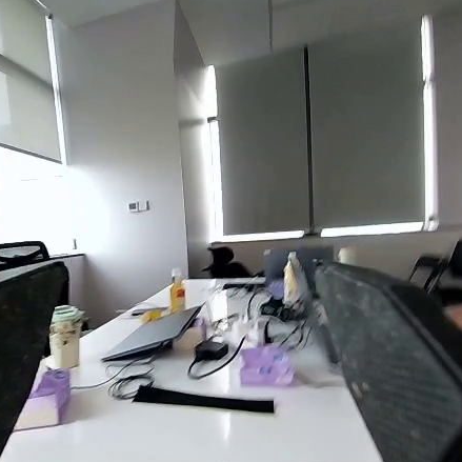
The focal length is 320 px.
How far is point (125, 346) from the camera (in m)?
0.924
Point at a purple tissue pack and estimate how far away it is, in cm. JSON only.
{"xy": [265, 366], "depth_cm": 70.2}
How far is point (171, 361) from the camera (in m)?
0.848
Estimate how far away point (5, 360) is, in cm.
7.1
